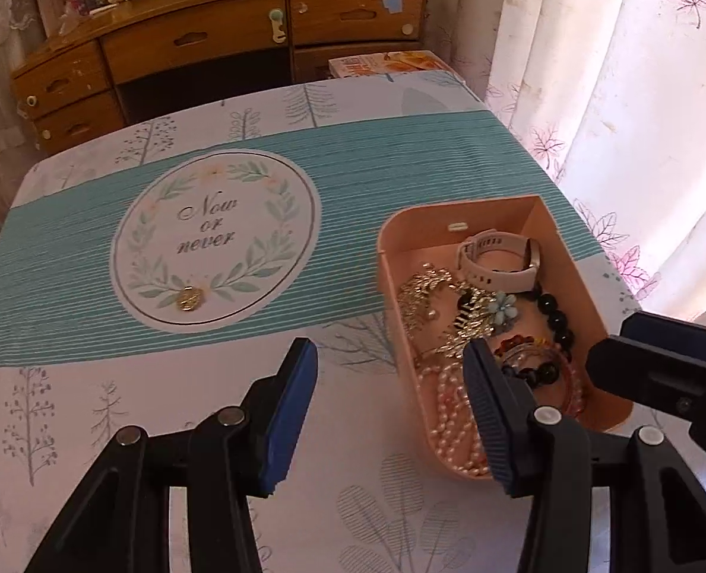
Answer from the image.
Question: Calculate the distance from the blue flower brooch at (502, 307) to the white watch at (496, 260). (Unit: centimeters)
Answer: 7.0

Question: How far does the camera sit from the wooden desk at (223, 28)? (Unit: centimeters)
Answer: 65.1

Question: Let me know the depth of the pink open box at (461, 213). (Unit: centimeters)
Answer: 24.3

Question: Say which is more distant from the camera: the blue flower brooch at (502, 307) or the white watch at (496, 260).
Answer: white watch

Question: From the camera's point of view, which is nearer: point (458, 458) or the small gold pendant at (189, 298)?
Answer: point (458, 458)

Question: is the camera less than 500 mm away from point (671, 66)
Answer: Yes.

